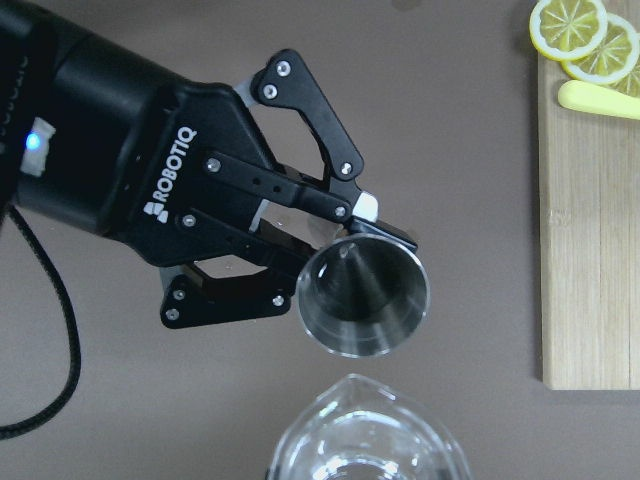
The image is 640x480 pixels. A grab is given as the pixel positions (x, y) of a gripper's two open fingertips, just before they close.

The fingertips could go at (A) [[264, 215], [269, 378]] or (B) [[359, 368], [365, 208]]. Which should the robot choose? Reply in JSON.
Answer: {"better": "B", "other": "slips"}

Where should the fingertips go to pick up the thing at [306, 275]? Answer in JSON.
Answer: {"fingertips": [[278, 287], [449, 289]]}

